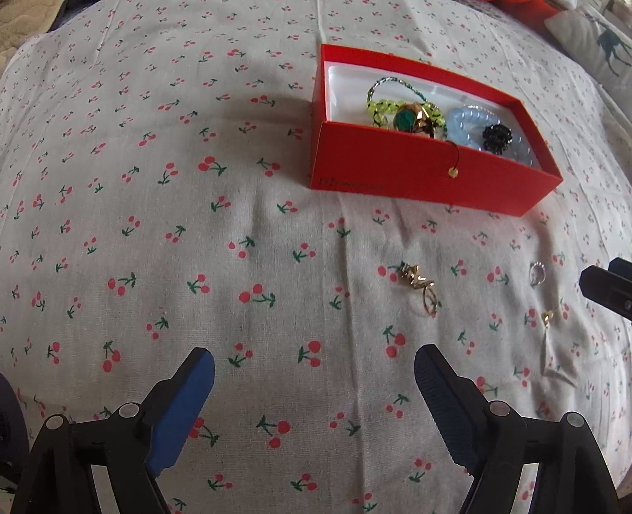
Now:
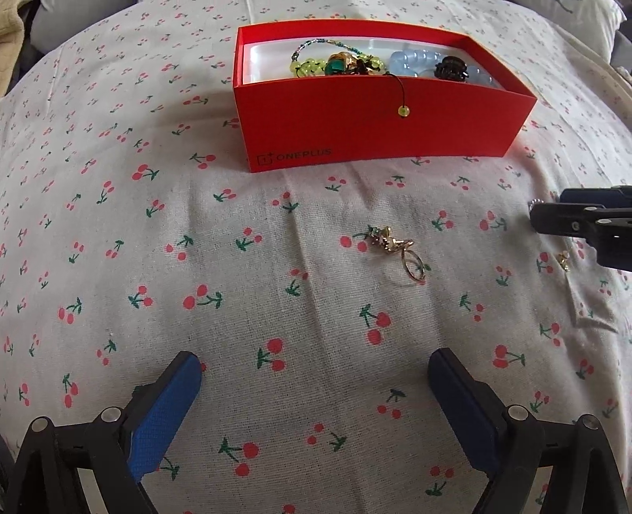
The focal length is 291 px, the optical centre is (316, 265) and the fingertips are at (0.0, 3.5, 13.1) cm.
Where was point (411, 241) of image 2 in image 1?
[433, 282]
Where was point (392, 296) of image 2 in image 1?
[410, 322]
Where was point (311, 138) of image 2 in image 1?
[371, 175]
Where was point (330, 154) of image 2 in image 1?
[381, 189]
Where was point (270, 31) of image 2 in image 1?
[349, 56]
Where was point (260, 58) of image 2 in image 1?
[336, 80]
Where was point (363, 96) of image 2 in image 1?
[424, 155]
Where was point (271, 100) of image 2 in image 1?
[349, 141]
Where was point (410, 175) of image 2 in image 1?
[442, 223]
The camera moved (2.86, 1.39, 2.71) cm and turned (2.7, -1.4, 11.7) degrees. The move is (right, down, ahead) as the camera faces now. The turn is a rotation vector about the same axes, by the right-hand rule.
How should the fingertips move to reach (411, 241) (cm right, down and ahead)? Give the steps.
In image 1: (433, 282)
Lens distortion: too large to triangulate
Depth by eye: about 13.7 cm
Right of the camera: about 4.7 cm
Down from the camera: about -1.2 cm
From the fingertips = (right, down, depth) - fingertips = (4.7, -1.2, 13.7) - (0.0, 3.5, 13.1) = (4.7, -4.7, 0.6) cm
Would closing now pinch that exact spot? no
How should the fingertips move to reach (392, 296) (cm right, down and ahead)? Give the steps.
In image 1: (410, 322)
Lens distortion: too large to triangulate
Depth by eye: about 12.4 cm
Right of the camera = (x - centre x) * depth / focal length = (392 - 316) * 12.4 / 291 = 3.2 cm
Down from the camera = (y - centre y) * depth / focal length = (296 - 265) * 12.4 / 291 = 1.3 cm
From the fingertips = (right, down, depth) - fingertips = (3.2, 1.3, 12.4) - (0.0, 3.5, 13.1) = (3.2, -2.2, -0.7) cm
Would closing now pinch that exact spot? no
